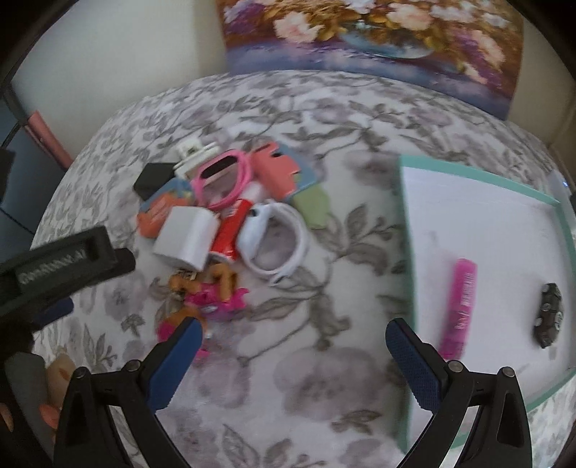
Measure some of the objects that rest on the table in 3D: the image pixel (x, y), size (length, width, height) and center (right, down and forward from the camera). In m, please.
1. pink toy figure: [208, 301], [0.043, 0.025, 0.026], [-0.051, 0.049, 0.148] m
2. white power adapter: [185, 239], [0.044, 0.040, 0.041], [-0.075, 0.008, 0.165] m

